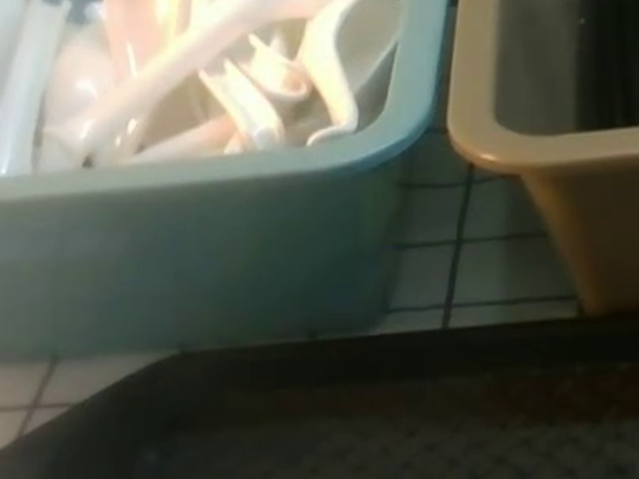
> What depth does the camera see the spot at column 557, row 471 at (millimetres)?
449 millimetres
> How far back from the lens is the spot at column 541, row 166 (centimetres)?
42.8 centimetres
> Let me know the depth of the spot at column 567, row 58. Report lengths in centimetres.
62.5 centimetres
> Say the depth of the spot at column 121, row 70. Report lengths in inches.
24.3 inches
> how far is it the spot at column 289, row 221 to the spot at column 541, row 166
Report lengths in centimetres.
9.3 centimetres
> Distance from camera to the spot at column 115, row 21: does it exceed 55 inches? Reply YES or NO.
NO
